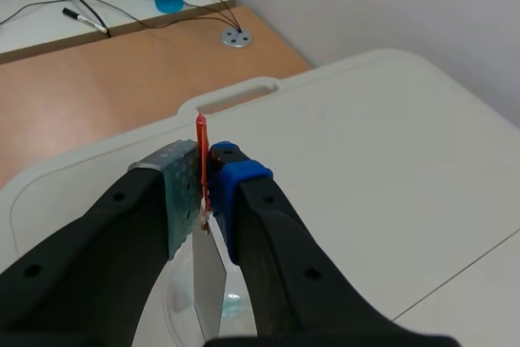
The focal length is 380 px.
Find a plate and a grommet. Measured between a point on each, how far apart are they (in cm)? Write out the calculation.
Plate: pixel (181, 299), depth ≈ 29.1 cm
Grommet: pixel (235, 37), depth ≈ 88.8 cm
Offset in the image plane ≈ 38.2 cm
Depth offset = 88.8 - 29.1 = 59.7 cm
Distance = sqrt(offset in the image plane^2 + depth offset^2) = sqrt(38.2^2 + 59.7^2) = 70.9 cm
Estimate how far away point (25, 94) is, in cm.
72.1
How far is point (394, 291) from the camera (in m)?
0.311
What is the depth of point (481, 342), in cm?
29.2
